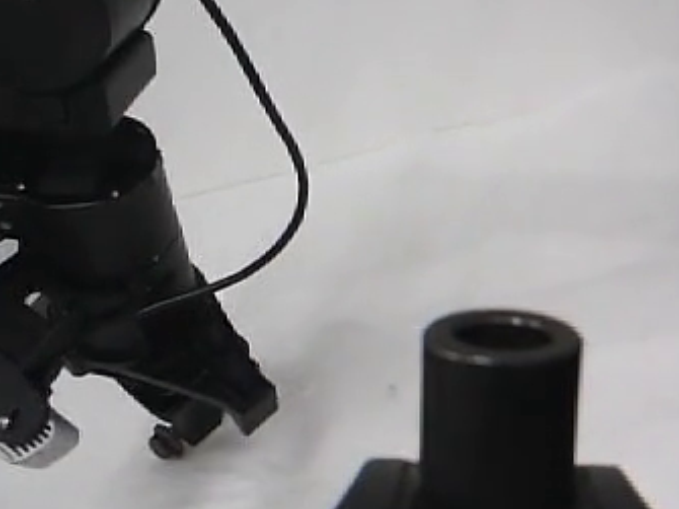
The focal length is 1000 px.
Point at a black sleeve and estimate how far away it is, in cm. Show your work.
Location: (503, 445)
Opposite edges: (417, 472), (577, 484)
Size in pixels = √((577 - 417)² + (484 - 472)²) = 160 px
Real size ≈ 1.8 cm
Depth = focal length · real size / size in pixels = 1000 · 1.8 / 160 = 11.2 cm
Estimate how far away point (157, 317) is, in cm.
43.1
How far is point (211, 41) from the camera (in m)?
0.71
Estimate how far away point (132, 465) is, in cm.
53.9
